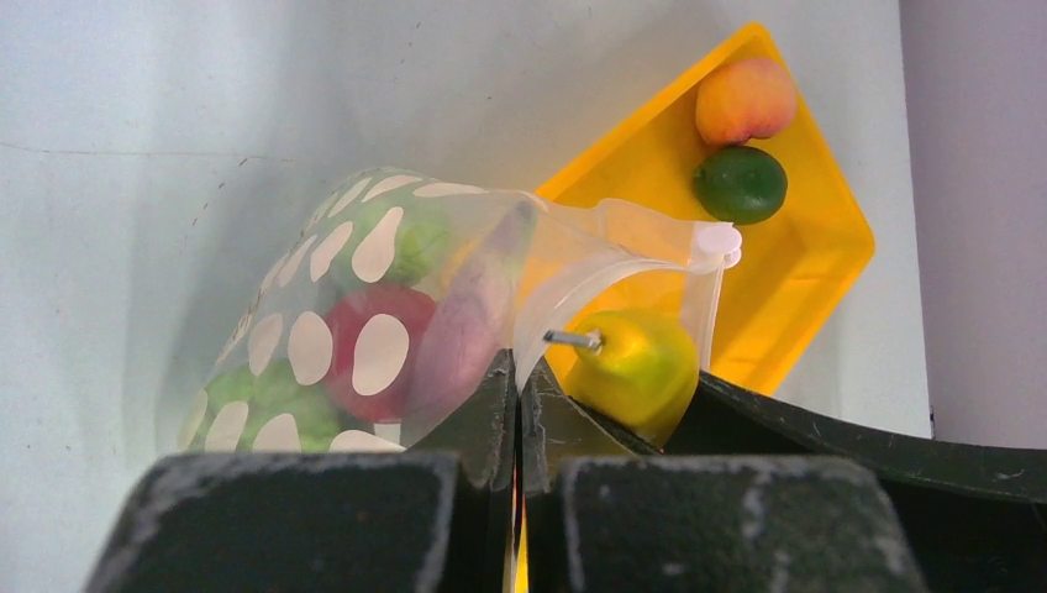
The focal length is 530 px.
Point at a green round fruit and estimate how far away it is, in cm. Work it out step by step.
Position in the image: (740, 178)
Edges: (694, 185), (787, 185)
Size in pixels = 787 - 694 = 93 px
Actual size: about 7.7 cm
Depth = focal length * actual size / size in pixels = 530 * 7.7 / 93 = 43.9 cm
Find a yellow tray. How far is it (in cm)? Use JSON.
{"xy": [809, 247], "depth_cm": 54.2}
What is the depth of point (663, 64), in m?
0.483
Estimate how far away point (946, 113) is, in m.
0.691
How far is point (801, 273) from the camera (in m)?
0.521
